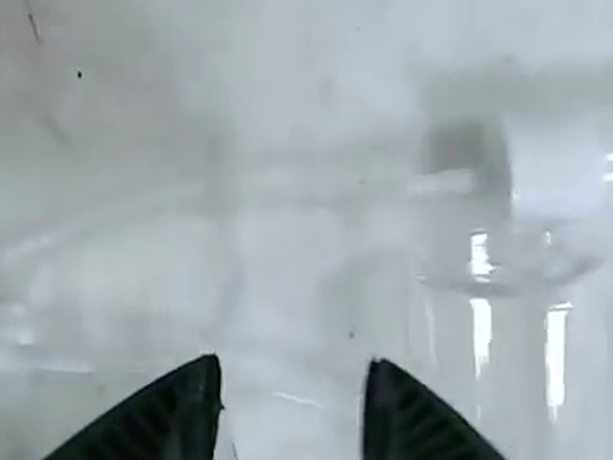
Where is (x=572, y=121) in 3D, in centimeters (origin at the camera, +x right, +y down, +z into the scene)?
(5.2, -2.1, 15.8)

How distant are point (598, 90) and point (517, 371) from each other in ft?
0.203

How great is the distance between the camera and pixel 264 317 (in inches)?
6.78

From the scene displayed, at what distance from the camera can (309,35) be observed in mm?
157

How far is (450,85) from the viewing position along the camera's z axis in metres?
0.158

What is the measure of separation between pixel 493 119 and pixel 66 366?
108 millimetres

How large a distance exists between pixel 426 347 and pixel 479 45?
64 mm

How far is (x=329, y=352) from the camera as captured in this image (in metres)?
0.174

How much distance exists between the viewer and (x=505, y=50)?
15.6 centimetres

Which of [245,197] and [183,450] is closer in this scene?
[183,450]

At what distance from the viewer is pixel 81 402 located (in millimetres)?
179

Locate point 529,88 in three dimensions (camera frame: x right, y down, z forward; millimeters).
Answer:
(44, -27, 158)

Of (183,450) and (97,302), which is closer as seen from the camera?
(183,450)

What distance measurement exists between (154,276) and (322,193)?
42 mm

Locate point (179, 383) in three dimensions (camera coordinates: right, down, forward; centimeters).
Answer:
(-2.1, 2.6, 12.8)

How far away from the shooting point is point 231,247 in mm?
169

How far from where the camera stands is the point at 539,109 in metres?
0.158

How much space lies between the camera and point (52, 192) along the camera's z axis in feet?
0.545

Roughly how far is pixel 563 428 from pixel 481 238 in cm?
5.1
